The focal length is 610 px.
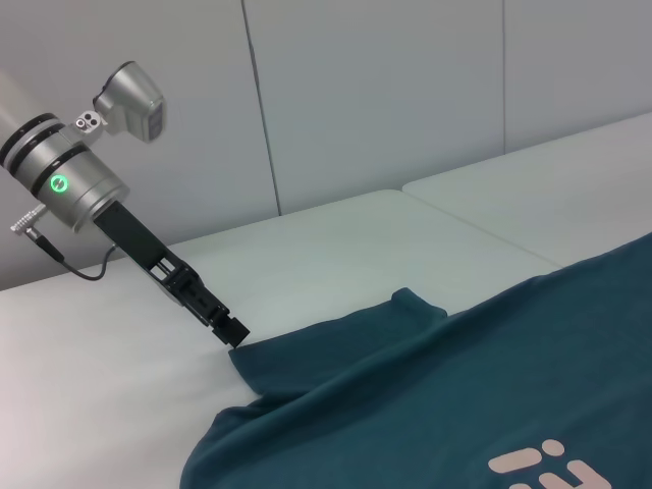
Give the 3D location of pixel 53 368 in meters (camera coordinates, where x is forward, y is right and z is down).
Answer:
(0.574, -0.256, 0.112)

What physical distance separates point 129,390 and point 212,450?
0.130m

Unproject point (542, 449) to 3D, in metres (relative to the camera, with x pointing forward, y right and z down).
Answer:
(0.401, 0.135, 0.131)

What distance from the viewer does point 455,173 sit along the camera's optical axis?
937 millimetres

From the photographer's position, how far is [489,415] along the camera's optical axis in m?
0.436

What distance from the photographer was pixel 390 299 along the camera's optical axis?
2.008 feet

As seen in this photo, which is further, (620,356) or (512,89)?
(512,89)

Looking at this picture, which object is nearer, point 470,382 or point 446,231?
point 470,382

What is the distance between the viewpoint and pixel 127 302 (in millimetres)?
682

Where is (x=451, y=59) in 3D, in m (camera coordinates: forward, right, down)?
(0.909, 0.175, -0.274)

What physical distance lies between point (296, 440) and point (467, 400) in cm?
12.7

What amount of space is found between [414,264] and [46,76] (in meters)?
0.474

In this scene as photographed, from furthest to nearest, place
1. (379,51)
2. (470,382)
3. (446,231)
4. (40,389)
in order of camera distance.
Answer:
1. (379,51)
2. (446,231)
3. (40,389)
4. (470,382)

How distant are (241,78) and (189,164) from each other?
0.130 metres

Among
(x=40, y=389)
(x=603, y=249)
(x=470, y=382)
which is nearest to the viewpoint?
(x=470, y=382)

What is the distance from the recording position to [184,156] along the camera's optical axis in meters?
0.809

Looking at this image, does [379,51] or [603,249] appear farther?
[379,51]

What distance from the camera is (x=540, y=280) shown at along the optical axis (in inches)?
23.12

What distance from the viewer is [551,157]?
943 millimetres

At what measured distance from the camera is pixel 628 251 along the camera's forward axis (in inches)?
24.82

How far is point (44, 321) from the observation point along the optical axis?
2.181 ft

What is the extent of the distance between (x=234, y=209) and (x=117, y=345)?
30.8 cm

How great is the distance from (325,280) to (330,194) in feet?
0.863
